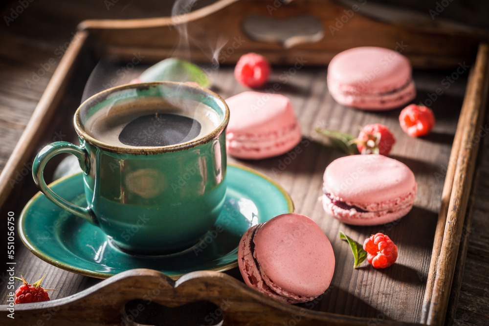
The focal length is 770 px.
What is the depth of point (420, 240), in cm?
39.6
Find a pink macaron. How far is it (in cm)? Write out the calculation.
Location: (286, 258)
Endpoints: (239, 245), (333, 271)
Apparent size = √((333 - 239)² + (271 - 245)²) = 98 px
Real size ≈ 4.4 cm
Depth = focal length · real size / apparent size = 770 · 4.4 / 98 = 34.6 cm
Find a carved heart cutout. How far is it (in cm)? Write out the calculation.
Location: (283, 30)
Endpoints: (242, 28), (323, 32)
Apparent size = √((323 - 242)² + (32 - 28)²) = 81 px
Real size ≈ 7.4 cm
Depth = focal length · real size / apparent size = 770 · 7.4 / 81 = 70.3 cm
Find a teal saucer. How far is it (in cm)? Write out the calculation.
Location: (111, 261)
Endpoints: (25, 243), (293, 210)
Apparent size = √((293 - 25)² + (243 - 210)²) = 270 px
Real size ≈ 13.1 cm
Depth = focal length · real size / apparent size = 770 · 13.1 / 270 = 37.4 cm
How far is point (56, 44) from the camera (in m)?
0.631
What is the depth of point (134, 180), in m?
0.343
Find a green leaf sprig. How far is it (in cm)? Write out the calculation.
Location: (340, 140)
Endpoints: (317, 128), (358, 150)
Apparent size = √((358 - 317)² + (150 - 128)²) = 47 px
Real size ≈ 2.8 cm
Depth = focal length · real size / apparent size = 770 · 2.8 / 47 = 45.9 cm
